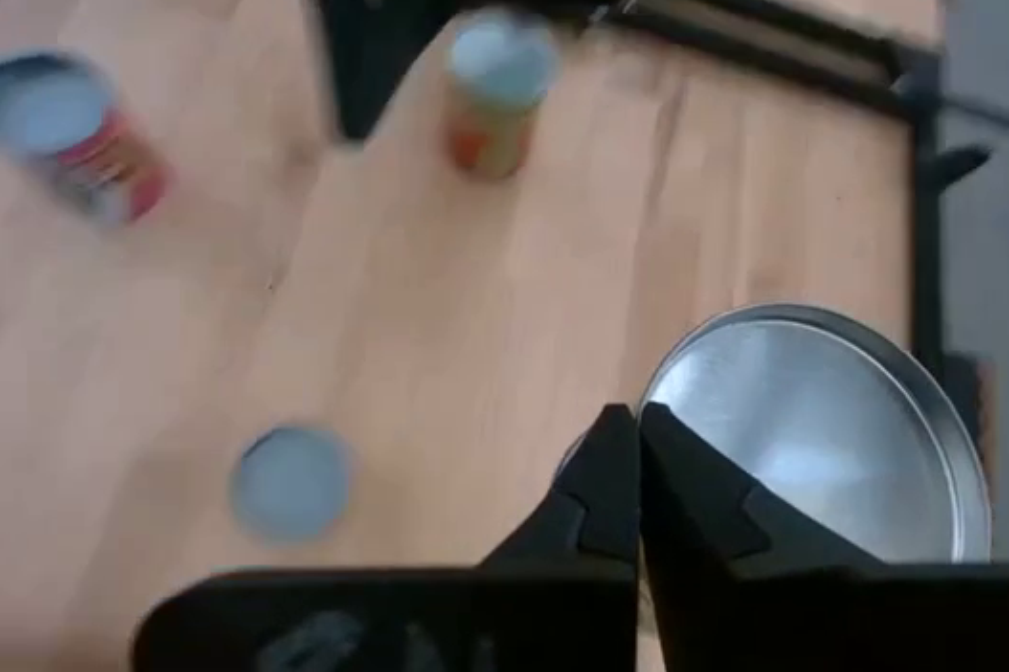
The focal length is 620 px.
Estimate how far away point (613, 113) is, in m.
0.503
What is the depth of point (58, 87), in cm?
33.1
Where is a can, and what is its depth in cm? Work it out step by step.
Pixel: (39, 104)
Edge pixels: (37, 176), (108, 87)
Size in the image = sqrt((108 - 37)^2 + (176 - 87)^2) = 114 px
Actual size ≈ 6.5 cm
Distance from the camera = focal length * actual size / size in the image = 620 * 6.5 / 114 = 35.4 cm
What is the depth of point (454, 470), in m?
0.400
